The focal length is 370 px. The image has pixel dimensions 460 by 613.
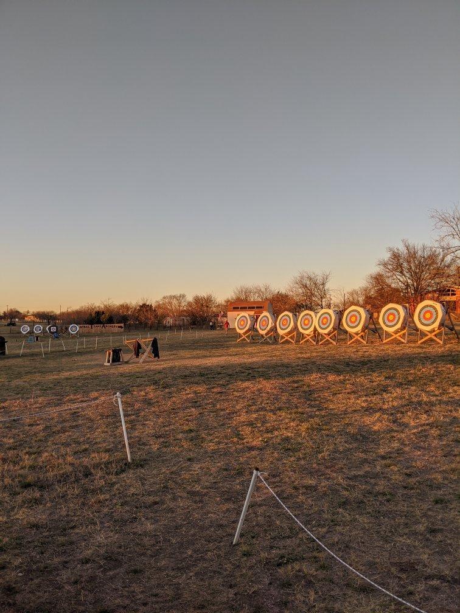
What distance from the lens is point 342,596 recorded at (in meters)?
3.95

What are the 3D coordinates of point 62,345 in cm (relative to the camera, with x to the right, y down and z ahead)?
(-1699, 393, 3778)

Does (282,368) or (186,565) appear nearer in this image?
(186,565)

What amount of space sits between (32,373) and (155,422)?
12.2 metres

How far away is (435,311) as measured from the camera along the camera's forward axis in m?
22.6

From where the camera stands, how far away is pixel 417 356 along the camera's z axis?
17.1 meters

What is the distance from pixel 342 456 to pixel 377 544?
114 inches

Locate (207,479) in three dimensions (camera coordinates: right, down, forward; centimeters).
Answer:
(-41, 320, 686)

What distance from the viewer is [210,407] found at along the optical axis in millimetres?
11344

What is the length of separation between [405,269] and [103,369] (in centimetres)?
4220

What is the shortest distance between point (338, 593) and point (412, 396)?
8464 mm

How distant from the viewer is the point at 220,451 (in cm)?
815

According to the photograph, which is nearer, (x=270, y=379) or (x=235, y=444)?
(x=235, y=444)

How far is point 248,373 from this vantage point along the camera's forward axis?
15539mm

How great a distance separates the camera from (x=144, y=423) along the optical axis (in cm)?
1008

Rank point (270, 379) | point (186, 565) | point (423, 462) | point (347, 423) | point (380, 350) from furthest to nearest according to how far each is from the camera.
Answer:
point (380, 350) → point (270, 379) → point (347, 423) → point (423, 462) → point (186, 565)

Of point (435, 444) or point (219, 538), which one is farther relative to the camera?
point (435, 444)

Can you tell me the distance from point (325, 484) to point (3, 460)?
6.52 m

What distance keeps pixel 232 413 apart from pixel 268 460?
315cm

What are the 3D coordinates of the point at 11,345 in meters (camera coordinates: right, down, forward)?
(-22.26, 3.99, 37.81)

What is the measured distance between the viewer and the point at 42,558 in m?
4.70

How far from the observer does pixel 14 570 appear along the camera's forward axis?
4.46 meters

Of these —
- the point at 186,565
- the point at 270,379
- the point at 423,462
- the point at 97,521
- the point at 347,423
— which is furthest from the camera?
the point at 270,379
